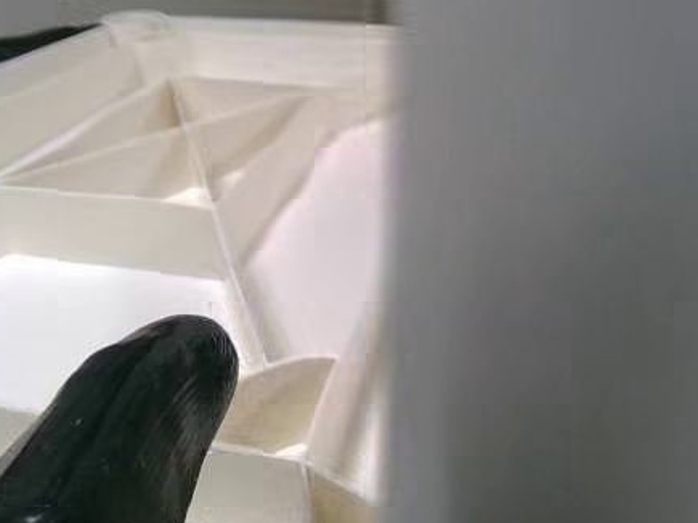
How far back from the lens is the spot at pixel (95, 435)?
6.5 centimetres
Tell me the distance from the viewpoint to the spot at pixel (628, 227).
5.8 centimetres
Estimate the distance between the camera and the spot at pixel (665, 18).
6.2 centimetres
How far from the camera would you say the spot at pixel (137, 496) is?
6.7 centimetres
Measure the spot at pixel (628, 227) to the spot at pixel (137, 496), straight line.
5.5 centimetres
